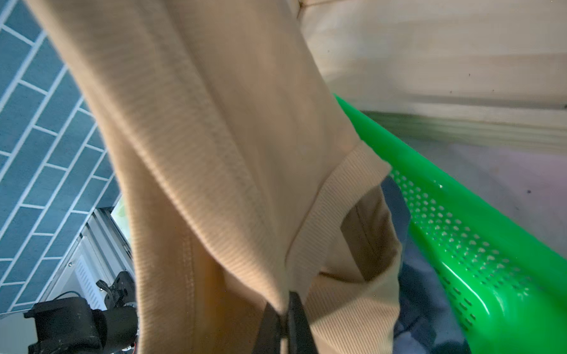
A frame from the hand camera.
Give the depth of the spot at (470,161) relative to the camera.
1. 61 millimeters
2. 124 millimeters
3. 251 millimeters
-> 3
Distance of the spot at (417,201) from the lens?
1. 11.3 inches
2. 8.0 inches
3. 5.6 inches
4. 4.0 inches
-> 2
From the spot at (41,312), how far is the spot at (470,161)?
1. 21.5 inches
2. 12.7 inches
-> 1
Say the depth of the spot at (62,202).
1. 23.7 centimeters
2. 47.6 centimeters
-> 2
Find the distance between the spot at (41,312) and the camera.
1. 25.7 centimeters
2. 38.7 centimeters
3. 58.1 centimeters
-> 1
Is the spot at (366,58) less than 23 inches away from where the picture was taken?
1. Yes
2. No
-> 1
